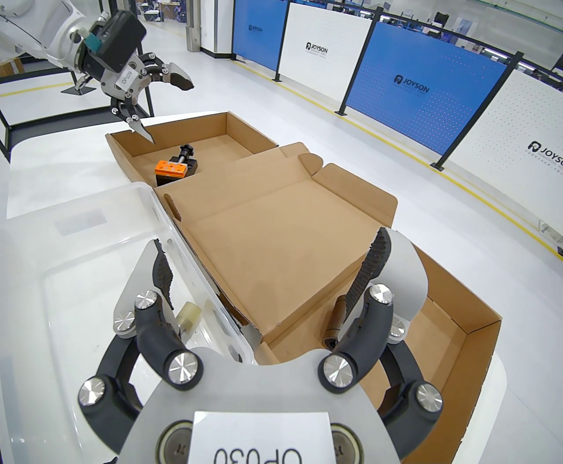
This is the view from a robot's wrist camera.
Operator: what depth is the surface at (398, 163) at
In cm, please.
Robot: About 223.4 cm.
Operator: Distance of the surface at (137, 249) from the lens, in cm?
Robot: About 35.1 cm.
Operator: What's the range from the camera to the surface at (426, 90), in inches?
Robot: About 84.1 in.
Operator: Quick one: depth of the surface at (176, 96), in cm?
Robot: About 260.6 cm.
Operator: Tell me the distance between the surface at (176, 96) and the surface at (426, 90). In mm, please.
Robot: About 2909 mm.
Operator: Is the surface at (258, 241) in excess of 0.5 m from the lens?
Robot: No.
